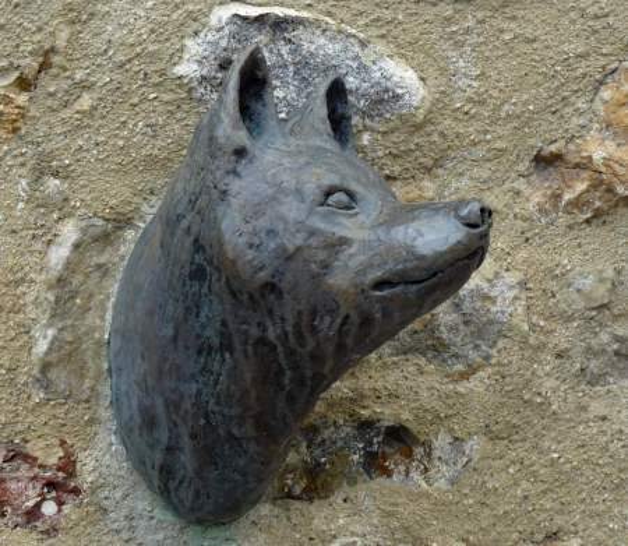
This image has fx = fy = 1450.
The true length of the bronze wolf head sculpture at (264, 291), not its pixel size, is 10.6 in.
